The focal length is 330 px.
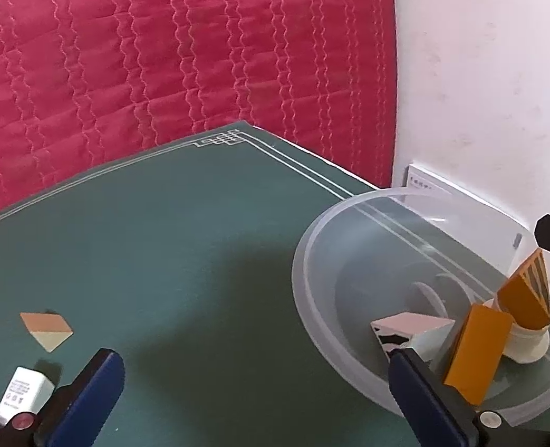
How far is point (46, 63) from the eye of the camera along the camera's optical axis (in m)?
0.39

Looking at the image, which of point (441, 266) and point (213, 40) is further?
point (213, 40)

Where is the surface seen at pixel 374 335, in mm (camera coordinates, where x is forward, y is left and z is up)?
(198, -66, -72)

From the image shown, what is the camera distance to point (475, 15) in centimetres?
54.4

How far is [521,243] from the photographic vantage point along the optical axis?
23.2cm

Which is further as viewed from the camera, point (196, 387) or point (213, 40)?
point (213, 40)

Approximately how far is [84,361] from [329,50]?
2.404 ft

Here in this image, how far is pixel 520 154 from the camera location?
0.60 m

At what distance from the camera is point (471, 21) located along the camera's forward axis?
56.2 cm

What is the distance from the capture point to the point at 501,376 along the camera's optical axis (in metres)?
0.16

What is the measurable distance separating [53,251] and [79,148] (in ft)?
0.86

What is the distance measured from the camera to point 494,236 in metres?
0.26

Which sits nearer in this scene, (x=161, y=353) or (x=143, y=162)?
(x=161, y=353)

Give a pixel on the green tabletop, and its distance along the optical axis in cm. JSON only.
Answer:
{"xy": [203, 255], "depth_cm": 27.9}

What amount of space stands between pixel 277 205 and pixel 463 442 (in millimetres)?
298

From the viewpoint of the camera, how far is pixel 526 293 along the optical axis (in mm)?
159

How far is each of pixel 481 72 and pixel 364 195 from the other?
0.63m

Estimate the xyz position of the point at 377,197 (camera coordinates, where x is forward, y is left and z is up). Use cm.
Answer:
(28.3, -9.3, 2.4)
